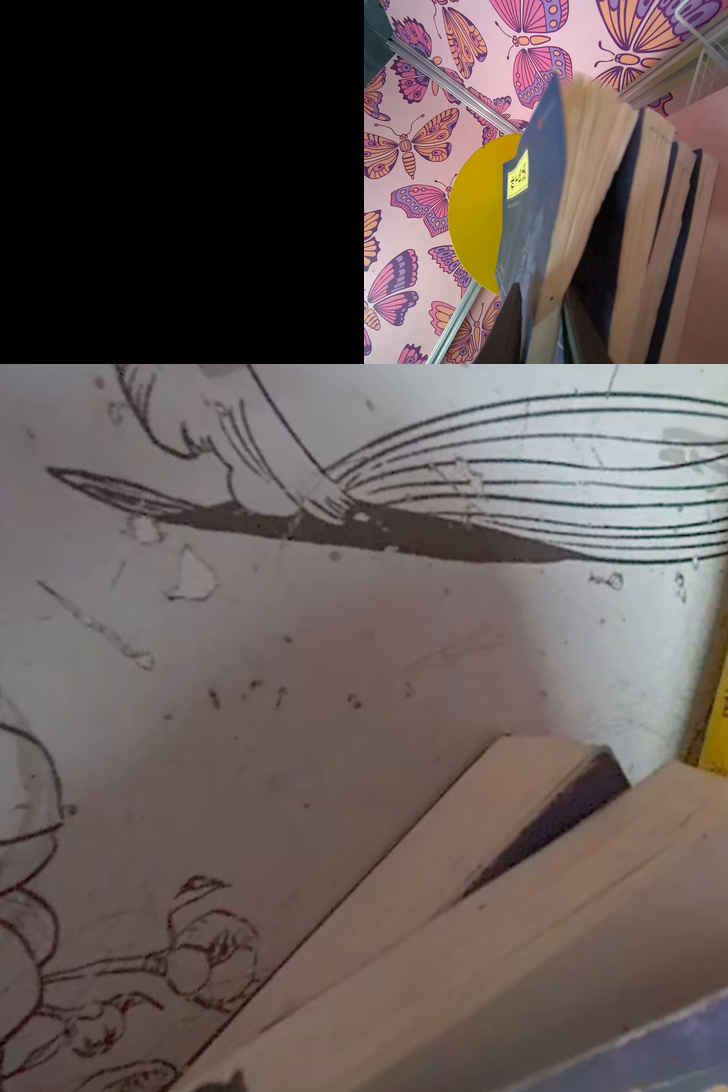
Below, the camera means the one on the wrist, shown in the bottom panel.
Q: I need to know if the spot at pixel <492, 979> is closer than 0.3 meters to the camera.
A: yes
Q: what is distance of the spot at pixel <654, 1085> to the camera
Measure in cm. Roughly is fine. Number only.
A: 13
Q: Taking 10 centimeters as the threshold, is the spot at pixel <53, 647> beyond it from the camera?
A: yes
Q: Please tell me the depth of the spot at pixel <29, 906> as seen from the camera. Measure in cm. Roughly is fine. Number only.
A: 15
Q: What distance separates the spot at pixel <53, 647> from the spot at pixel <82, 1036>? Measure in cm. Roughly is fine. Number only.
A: 5
